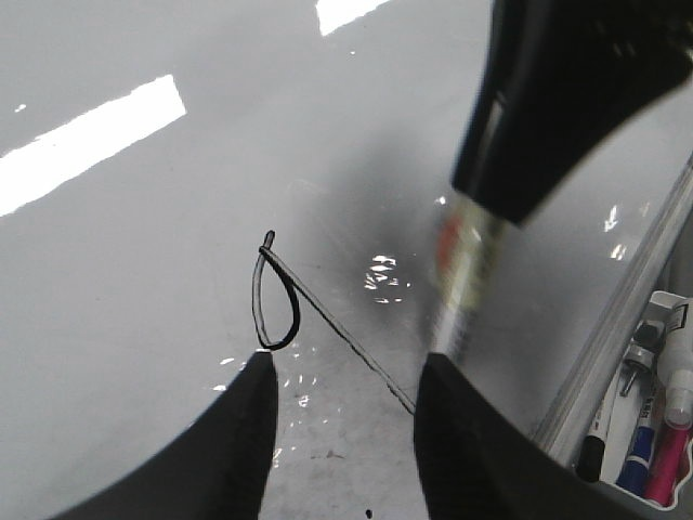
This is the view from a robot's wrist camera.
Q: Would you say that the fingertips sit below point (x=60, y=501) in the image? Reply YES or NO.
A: NO
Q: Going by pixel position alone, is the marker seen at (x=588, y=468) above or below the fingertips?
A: below
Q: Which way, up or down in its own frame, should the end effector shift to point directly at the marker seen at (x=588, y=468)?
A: down
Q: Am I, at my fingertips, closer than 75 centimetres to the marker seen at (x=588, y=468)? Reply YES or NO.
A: YES
